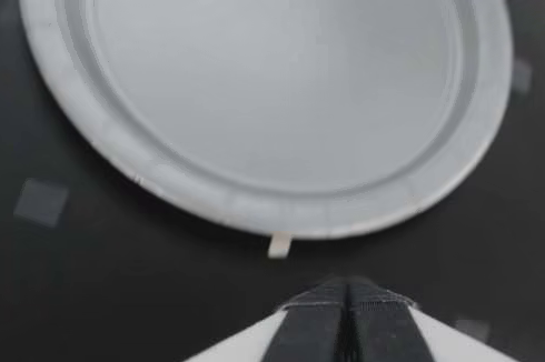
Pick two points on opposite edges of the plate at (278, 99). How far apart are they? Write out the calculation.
Actual size ~ 21.6 cm
Edges: (77, 128), (497, 128)
Size in pixels = 497 - 77 = 420 px
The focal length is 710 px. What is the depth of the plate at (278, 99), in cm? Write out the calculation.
Depth = focal length * actual size / size in pixels = 710 * 21.6 / 420 = 36.5 cm
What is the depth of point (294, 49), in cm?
38.1
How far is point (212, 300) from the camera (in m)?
0.330
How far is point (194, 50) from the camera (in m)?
0.364
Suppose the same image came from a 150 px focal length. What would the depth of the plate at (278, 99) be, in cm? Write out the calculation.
Depth = focal length * actual size / size in pixels = 150 * 21.6 / 420 = 7.7 cm
